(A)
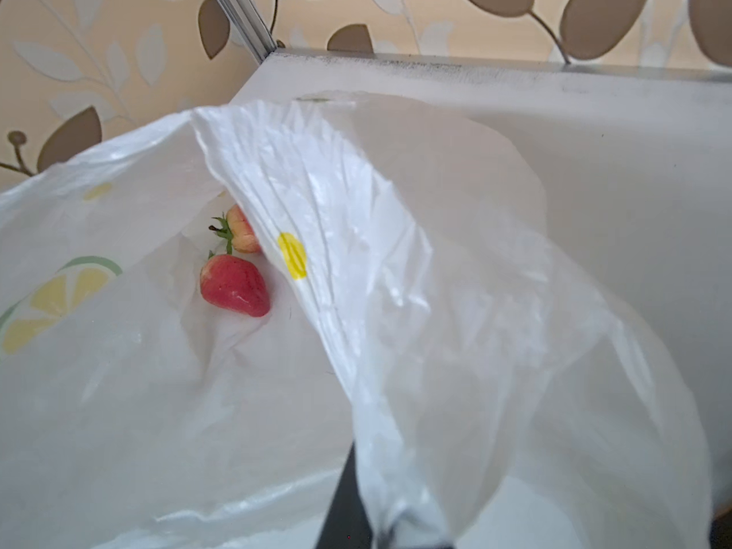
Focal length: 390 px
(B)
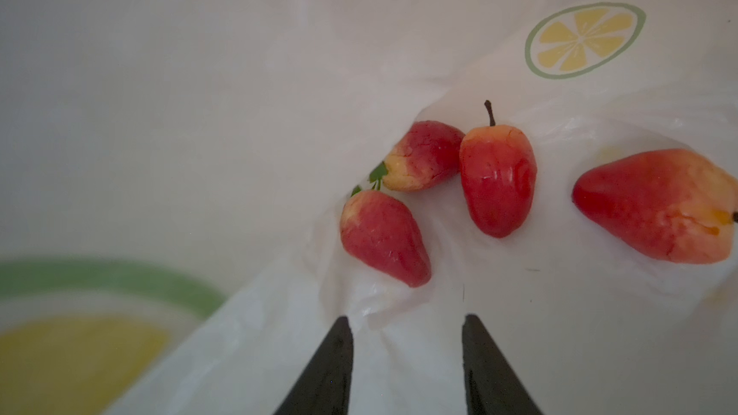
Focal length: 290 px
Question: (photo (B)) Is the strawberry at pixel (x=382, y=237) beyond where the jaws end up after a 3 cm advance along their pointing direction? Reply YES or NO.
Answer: YES.

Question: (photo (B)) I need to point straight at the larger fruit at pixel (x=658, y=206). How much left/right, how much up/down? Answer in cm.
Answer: Right by 13.0 cm, then up by 0.4 cm.

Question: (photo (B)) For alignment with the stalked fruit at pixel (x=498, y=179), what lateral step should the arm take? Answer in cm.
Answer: Right by 6.0 cm.

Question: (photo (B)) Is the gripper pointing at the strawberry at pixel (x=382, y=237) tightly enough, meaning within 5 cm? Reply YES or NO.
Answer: YES.

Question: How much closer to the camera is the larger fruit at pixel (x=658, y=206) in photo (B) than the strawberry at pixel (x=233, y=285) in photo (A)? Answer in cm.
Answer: 20.2 cm.

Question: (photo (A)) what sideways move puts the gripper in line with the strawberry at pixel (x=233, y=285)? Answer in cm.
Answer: Left by 13.1 cm.

